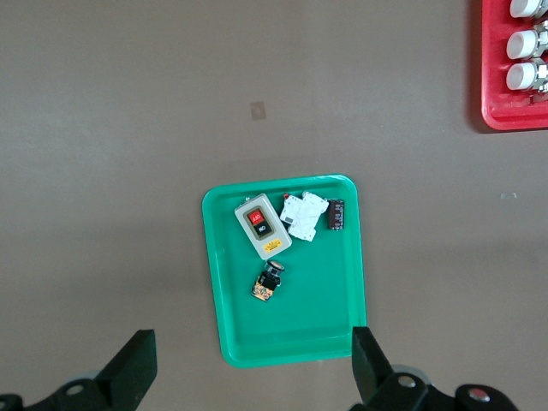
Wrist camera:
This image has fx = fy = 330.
How much is the distance from point (x=483, y=274) to point (x=382, y=204)?
(A) 0.514 m
(B) 1.108 m
(C) 0.238 m

C

Guess how far point (x=352, y=177) is from the lens.
(A) 0.215 m
(B) 0.584 m
(C) 0.355 m
(D) 0.962 m

B

Judging from the image, how far is point (x=323, y=271) from point (x=229, y=26)?
(A) 0.668 m
(B) 0.303 m
(C) 0.992 m
(D) 0.450 m

D

Camera-to-point (x=483, y=274) range?
(A) 0.615 m
(B) 0.400 m

A

Depth of point (x=36, y=257) from the viewer?
(A) 0.954 m
(B) 0.589 m
(C) 1.545 m
(D) 0.363 m

B

what depth is point (x=229, y=26) at
(A) 0.331 m
(B) 0.544 m

B

Could you tell me how far apart point (x=36, y=257) and point (x=422, y=186) really are?
(A) 0.229 m
(B) 0.483 m
(C) 0.702 m
(D) 0.332 m

C

